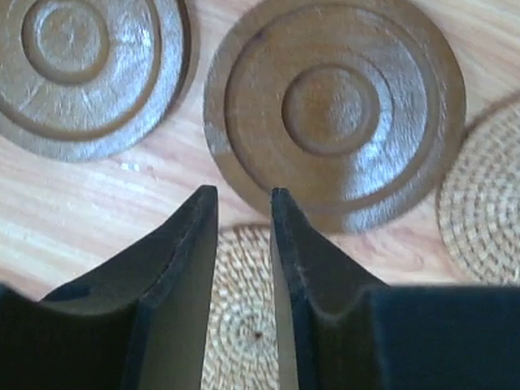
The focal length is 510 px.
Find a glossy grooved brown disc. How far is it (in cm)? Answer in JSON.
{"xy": [336, 86], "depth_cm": 21.4}
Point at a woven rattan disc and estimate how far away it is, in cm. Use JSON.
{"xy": [240, 382], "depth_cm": 26.0}
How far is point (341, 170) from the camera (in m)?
0.221
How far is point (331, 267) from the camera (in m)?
0.087
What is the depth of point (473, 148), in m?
0.217
